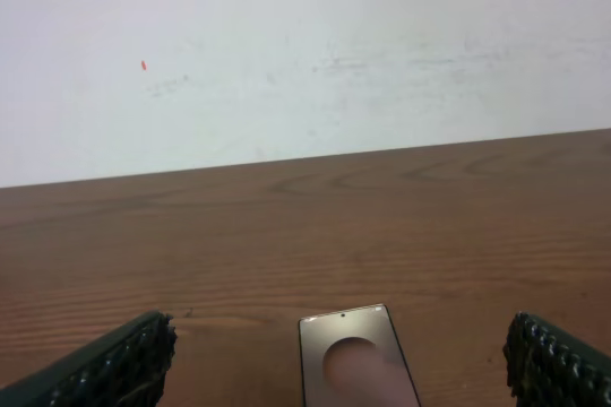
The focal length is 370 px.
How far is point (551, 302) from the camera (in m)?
0.320
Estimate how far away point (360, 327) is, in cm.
29.5
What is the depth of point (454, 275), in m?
0.356
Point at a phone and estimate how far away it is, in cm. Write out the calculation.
Position in the image: (355, 372)
Edge pixels: (301, 362), (403, 355)
Apparent span = √((403 - 301)² + (362 - 355)²) = 102 px
Real span ≈ 7.5 cm
Depth = focal length · real span / apparent span = 370 · 7.5 / 102 = 27.2 cm
